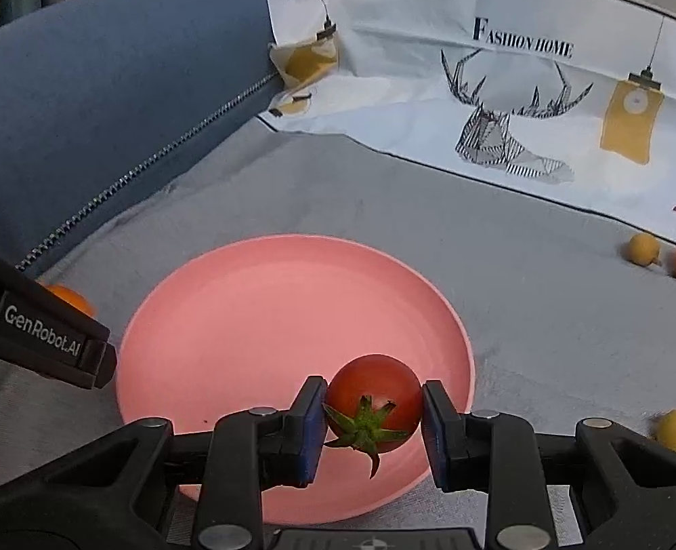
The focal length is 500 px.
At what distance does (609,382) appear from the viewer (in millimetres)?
288

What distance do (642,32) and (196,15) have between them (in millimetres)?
469

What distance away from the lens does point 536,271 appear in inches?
14.47

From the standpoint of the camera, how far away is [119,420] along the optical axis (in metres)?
0.260

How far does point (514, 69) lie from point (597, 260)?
265 millimetres

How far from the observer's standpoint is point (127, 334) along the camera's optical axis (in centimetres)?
27.8

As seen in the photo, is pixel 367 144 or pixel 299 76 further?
pixel 299 76

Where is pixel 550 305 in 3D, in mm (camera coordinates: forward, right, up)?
(340, 151, -22)

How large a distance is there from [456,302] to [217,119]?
12.05 inches

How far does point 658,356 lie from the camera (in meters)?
0.302

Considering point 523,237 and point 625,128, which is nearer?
point 523,237

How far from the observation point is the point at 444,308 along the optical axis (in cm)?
30.4

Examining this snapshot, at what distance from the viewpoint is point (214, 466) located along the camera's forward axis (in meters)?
0.078

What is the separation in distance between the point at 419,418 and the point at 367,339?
6.77 inches

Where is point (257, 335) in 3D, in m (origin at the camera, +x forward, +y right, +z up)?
(0.308, -0.050, -0.037)

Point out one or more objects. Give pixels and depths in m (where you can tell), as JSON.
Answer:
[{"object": "mandarin", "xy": [70, 300]}, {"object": "red cherry tomato", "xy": [375, 401], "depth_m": 0.132}, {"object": "printed sheet", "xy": [515, 103], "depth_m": 0.528}]

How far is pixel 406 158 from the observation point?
0.482 meters

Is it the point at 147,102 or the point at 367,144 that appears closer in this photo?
the point at 147,102
